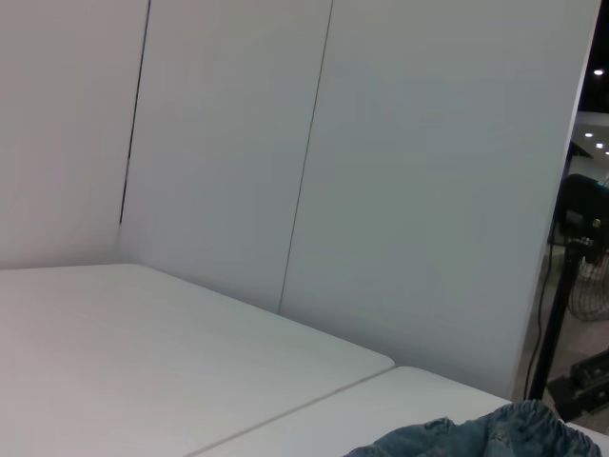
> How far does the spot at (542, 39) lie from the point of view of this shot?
77.9 cm
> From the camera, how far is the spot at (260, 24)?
101.7 cm
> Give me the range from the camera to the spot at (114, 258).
118.2 cm
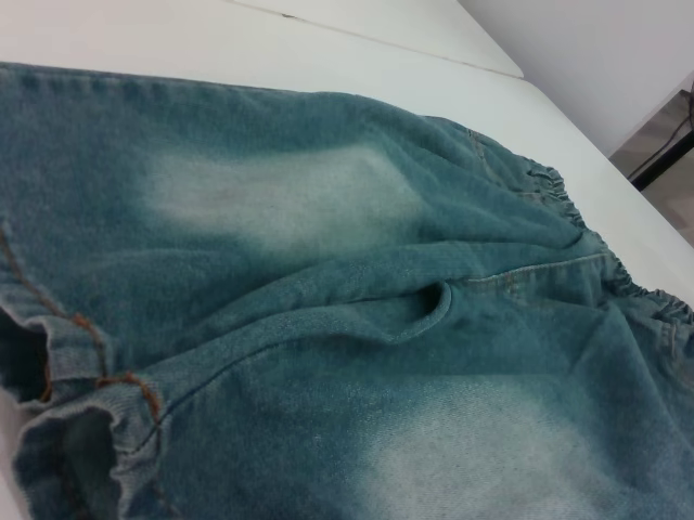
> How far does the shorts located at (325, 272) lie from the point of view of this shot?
30.0 cm
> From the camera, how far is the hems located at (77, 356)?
19.5 cm
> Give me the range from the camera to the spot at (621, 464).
35.7 cm
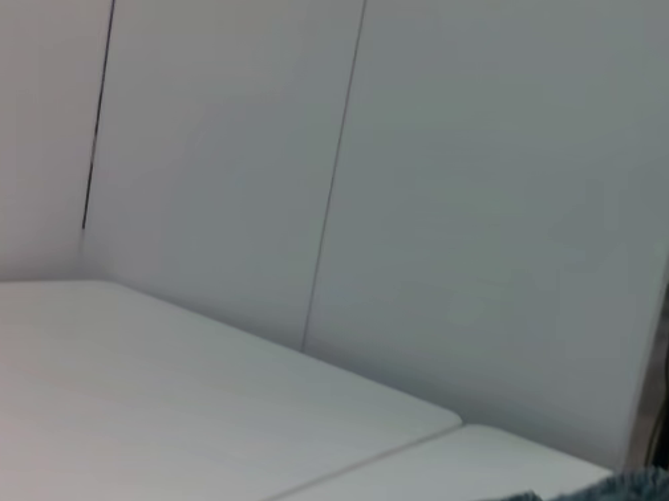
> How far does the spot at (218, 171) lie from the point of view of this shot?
106.8 cm
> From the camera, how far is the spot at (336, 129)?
97.7 cm
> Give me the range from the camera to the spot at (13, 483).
51.5 cm
